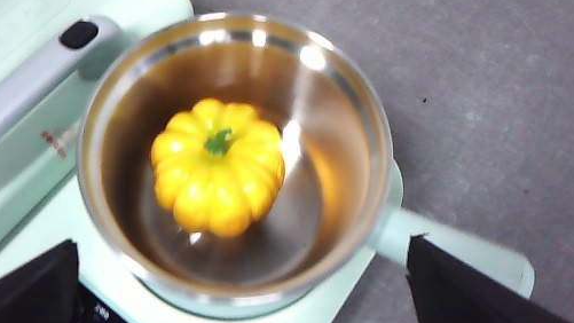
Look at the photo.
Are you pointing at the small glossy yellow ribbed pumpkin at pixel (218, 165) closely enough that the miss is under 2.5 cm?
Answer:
No
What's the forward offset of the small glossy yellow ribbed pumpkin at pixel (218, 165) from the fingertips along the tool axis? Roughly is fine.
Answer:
16 cm
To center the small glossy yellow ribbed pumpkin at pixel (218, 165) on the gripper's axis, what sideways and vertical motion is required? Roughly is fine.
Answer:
Left 1 cm; down 5 cm
